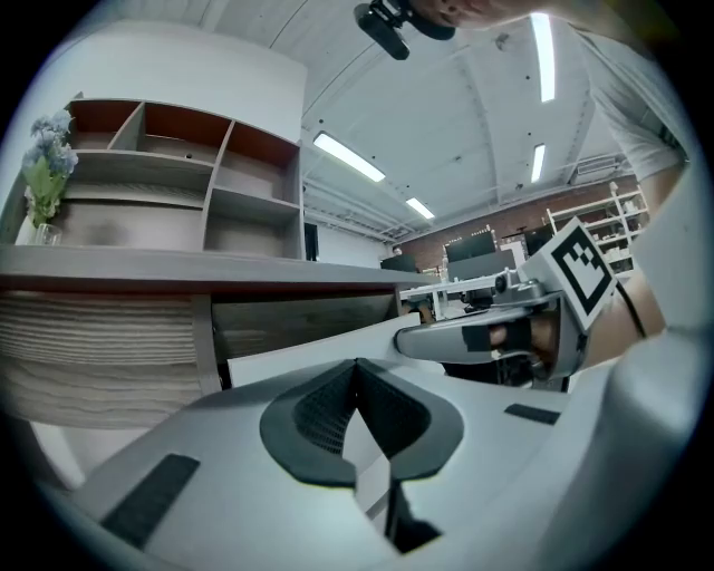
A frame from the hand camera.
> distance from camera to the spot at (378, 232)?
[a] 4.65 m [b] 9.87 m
[a] 4.65 m
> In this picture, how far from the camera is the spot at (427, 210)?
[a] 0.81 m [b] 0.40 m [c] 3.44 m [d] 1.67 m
[c] 3.44 m
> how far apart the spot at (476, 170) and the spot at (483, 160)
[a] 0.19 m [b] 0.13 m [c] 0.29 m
[c] 0.29 m
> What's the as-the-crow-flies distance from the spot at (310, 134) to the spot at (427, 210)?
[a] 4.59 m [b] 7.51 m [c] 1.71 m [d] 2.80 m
[d] 2.80 m
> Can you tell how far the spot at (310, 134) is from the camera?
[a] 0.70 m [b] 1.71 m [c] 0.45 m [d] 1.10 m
[b] 1.71 m
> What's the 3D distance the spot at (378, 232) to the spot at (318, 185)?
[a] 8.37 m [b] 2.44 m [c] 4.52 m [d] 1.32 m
[b] 2.44 m
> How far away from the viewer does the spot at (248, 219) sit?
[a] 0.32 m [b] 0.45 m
[b] 0.45 m
